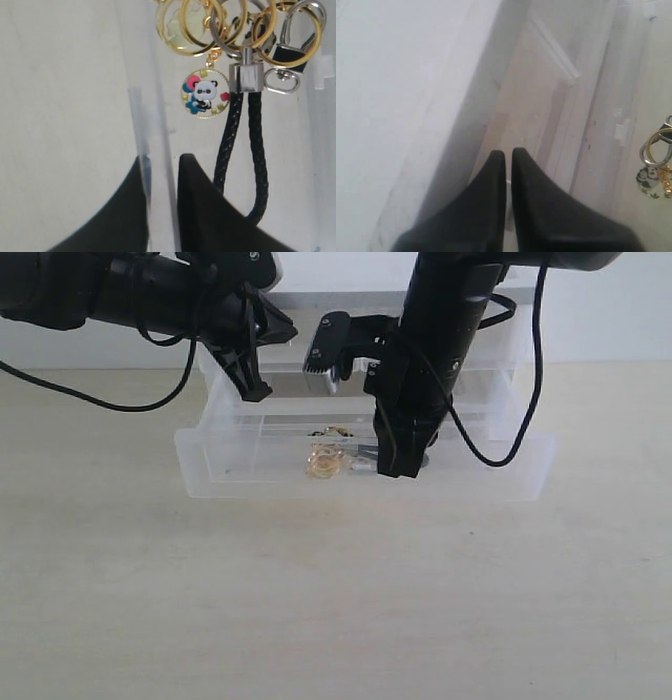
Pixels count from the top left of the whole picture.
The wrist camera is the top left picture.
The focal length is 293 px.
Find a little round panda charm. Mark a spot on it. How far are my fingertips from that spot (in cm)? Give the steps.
Where the fingertips would meet: pixel (165, 176), depth: about 12.0 cm
Little round panda charm: pixel (206, 94), depth: about 14.4 cm
Forward = object depth - fingertip depth = 14.4 - 12.0 = 2.4 cm
Right of the fingertips: about 2.0 cm
Down from the fingertips: about -3.4 cm
Distance = sqrt(forward^2 + right^2 + down^2) = sqrt(2.4^2 + 2.0^2 + (-3.4)^2) = 4.6 cm
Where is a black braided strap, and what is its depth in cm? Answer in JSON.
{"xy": [241, 146], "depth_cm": 24.1}
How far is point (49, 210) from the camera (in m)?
0.24
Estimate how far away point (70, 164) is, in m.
0.24
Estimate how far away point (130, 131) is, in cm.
23.4
